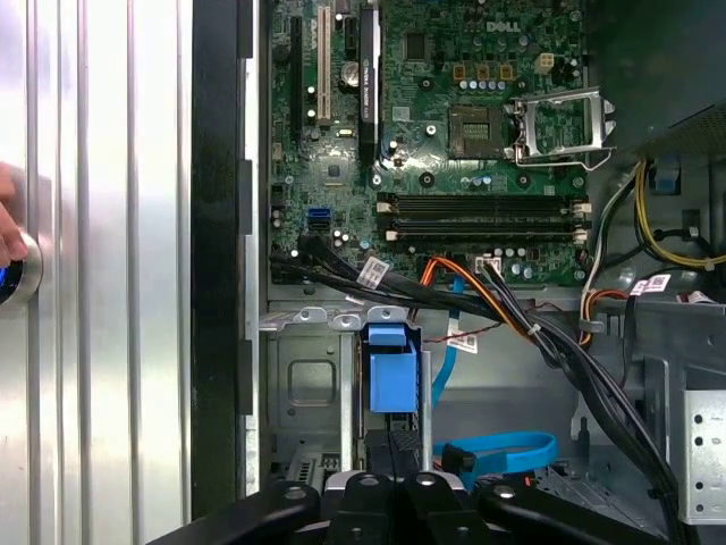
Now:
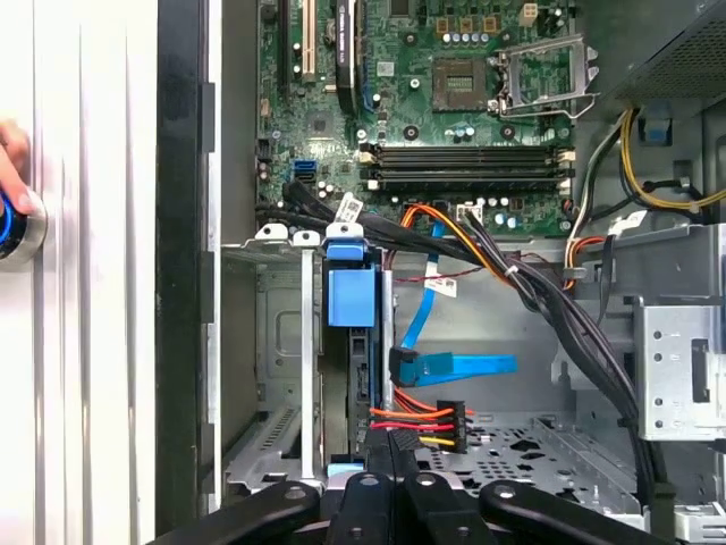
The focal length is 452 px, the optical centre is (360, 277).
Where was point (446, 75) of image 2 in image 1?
[462, 122]
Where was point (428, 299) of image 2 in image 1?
[450, 357]
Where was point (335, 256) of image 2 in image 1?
[377, 341]
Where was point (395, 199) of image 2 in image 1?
[412, 248]
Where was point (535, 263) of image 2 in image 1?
[550, 312]
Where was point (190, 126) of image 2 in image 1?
[227, 209]
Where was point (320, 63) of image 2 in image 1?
[334, 106]
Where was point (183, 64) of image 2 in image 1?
[219, 143]
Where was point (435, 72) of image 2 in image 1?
[451, 118]
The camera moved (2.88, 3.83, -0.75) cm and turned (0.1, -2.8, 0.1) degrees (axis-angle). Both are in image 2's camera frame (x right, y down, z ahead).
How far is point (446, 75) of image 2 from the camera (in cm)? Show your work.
Same point in image 1: (462, 122)
Lens distortion: small
With the camera's turn undone = (462, 122) rotated by (-0.1, 2.8, -0.1) degrees = (485, 121)
Shift in y = 121 − 75 = 46 px
Pixels from centre = 121 − 277 = -156 px
Depth = (focal length × move down − pixels from centre × move ahead) / shift = (452 × 3.83 − (-156) × (-0.75)) / 46 = (1731.16 − 117) / 46 = 1614.16 / 46 = 35.1 cm
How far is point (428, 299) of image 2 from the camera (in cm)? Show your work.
Same point in image 1: (450, 357)
Lens distortion: small
With the camera's turn undone = (450, 357) rotated by (-0.1, 2.8, -0.1) degrees = (473, 359)
Shift in y = 359 − 299 = 60 px
Pixels from centre = 359 − 277 = 82 px
Depth = (focal length × move down − pixels from centre × move ahead) / shift = (452 × 3.83 − 82 × (-0.75)) / 60 = (1731.16 − (-61.5)) / 60 = 1792.66 / 60 = 29.9 cm
